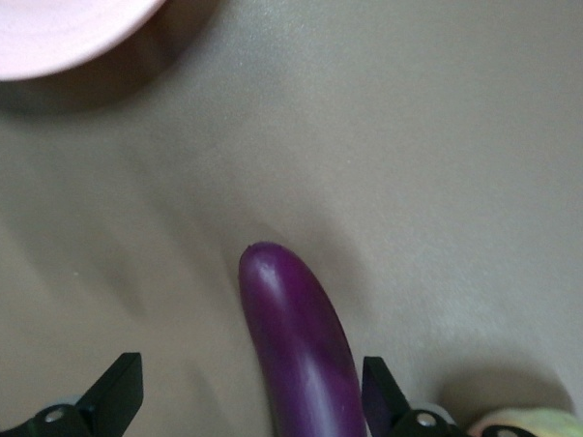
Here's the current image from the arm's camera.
Query: Is the tool center point of the end effector to the left of the pink plate seen at (16, 39)? (Y/N)
Result: N.
Query: Can you tell me if the purple eggplant is right or left of the pink plate seen at (16, 39) in this shot?
Result: Right.
Query: From what you can see on screen, is the pink plate seen at (16, 39) up or down from the purple eggplant?
Result: Up.
